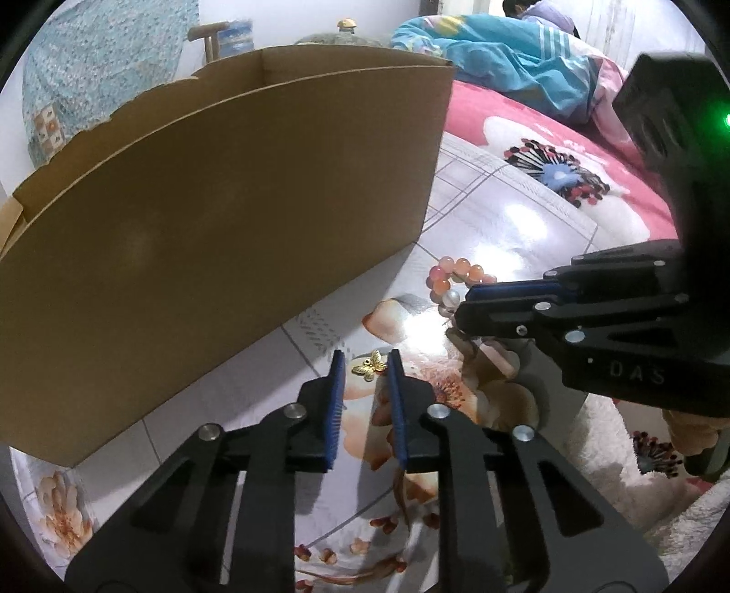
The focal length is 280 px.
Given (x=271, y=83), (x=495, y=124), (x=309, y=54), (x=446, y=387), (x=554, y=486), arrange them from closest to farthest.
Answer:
(x=554, y=486)
(x=446, y=387)
(x=309, y=54)
(x=271, y=83)
(x=495, y=124)

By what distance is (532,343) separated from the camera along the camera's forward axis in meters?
0.138

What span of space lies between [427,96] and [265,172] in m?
0.074

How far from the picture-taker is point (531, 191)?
0.195 meters

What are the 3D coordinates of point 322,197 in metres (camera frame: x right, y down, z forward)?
(-0.017, -0.035, 0.099)

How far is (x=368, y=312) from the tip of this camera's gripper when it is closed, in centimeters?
3.0

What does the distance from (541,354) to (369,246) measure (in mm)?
115

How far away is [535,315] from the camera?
9.6cm

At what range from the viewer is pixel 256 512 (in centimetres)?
4.1

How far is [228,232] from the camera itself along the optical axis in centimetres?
8.1

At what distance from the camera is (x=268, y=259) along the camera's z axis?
4.03 inches

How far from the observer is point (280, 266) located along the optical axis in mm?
110

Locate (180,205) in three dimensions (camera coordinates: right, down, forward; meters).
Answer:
(-0.051, -0.023, 0.062)

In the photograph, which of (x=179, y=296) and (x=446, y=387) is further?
(x=446, y=387)

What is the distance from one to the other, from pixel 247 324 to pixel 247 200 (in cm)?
6.4

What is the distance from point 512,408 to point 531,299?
0.056 m

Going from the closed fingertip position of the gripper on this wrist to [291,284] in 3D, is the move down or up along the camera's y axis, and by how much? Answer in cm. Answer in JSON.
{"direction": "up", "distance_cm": 3.8}

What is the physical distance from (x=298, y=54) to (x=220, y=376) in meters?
0.230

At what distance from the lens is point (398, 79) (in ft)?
0.259

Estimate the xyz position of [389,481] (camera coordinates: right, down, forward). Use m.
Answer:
(0.009, 0.082, 0.100)

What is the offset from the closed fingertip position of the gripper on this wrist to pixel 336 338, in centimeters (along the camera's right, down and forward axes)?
(-1.5, -1.1, 0.9)

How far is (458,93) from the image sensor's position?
34.5cm

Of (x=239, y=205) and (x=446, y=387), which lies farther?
(x=446, y=387)

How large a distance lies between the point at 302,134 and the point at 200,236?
0.044 m

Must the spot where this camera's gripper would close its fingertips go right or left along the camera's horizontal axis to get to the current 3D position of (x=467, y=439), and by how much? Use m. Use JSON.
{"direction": "right", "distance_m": 0.027}

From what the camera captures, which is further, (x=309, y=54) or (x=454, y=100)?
(x=454, y=100)

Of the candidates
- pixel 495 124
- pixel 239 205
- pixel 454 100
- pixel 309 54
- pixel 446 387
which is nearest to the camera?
pixel 239 205
